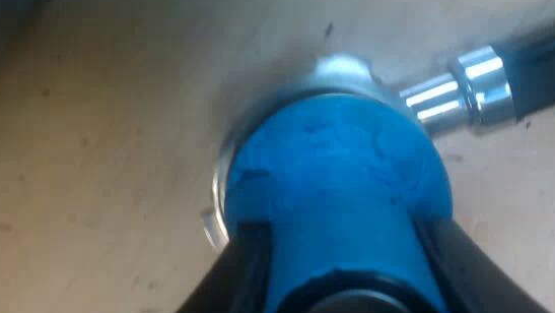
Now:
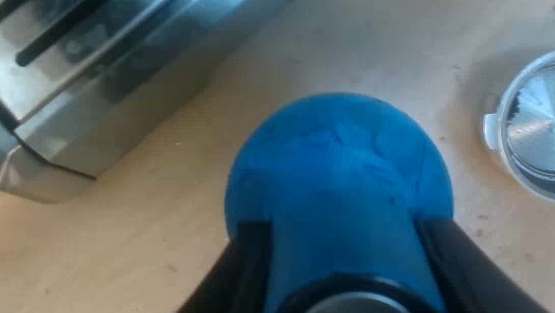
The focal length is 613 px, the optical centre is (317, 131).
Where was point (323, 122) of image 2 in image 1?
moved
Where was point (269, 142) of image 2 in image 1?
moved
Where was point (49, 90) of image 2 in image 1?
out of view
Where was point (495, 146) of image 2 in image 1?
hidden
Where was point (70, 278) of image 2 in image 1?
out of view
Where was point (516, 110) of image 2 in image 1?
hidden
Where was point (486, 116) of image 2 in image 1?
hidden
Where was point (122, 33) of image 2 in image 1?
out of view
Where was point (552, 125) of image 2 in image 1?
hidden
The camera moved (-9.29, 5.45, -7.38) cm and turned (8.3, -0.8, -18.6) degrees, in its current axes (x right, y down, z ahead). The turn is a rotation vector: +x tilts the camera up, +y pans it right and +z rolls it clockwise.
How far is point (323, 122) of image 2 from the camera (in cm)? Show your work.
In image 1: it moved, so can't triangulate
Depth by eye ≈ 12.4 cm
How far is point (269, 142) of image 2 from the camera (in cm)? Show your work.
In image 1: it moved, so can't triangulate
Depth by eye ≈ 12.3 cm
